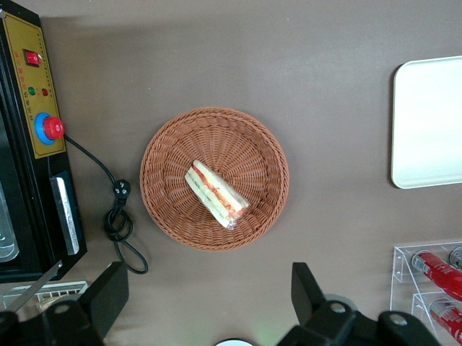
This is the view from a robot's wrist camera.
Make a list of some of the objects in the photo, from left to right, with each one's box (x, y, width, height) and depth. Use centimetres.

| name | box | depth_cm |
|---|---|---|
| black oven | [0, 0, 87, 283] | 48.6 |
| black power cord | [64, 134, 85, 141] | 62.3 |
| brown wicker basket | [140, 107, 149, 144] | 57.0 |
| wrapped sandwich | [185, 160, 65, 70] | 50.1 |
| white tray | [391, 56, 71, 133] | 59.4 |
| red soda can | [411, 250, 51, 51] | 58.0 |

